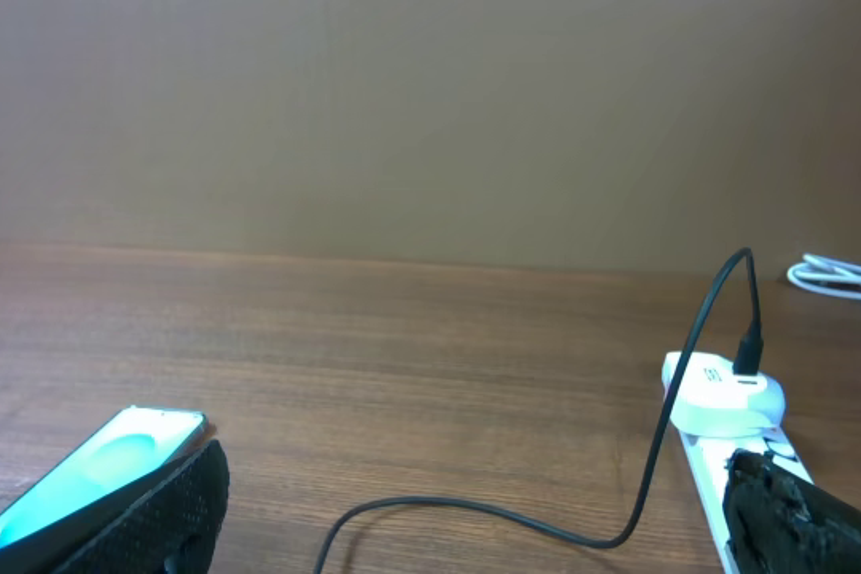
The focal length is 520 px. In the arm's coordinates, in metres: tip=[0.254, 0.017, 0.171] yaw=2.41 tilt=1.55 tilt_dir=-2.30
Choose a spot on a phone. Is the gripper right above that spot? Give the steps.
Phone: pixel (149, 436)
Where the gripper would land: below the picture
Gap right in the picture: about -0.222 m
Gap up in the picture: about 0.200 m
Picture right, in the arm's axes = (cos(yaw), sin(yaw)) = (cos(2.41), sin(2.41)) = (-0.744, 0.668)
Picture up, in the arm's axes = (-sin(yaw), cos(yaw)) = (-0.668, -0.744)
Move = gap right * picture right + gap up * picture up = -0.222 * (-0.744, 0.668) + 0.200 * (-0.668, -0.744) = (0.032, -0.297) m
New position = tip + move = (0.254, 0.017) + (0.032, -0.297) = (0.286, -0.280) m
Distance to move = sqrt(0.032^2 + (-0.297)^2) = 0.299 m
Lined up (within 0.02 m)? 0.299 >= 0.02, so no
